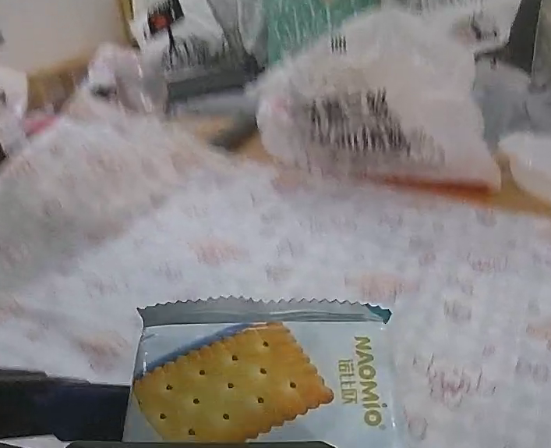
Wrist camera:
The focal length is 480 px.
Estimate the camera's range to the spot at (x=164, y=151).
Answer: Approx. 51.1 centimetres.
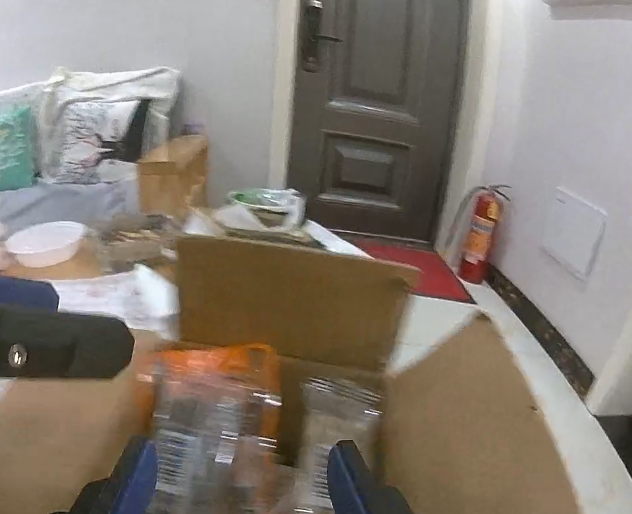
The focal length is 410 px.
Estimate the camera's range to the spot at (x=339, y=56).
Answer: Approx. 186.5 centimetres.
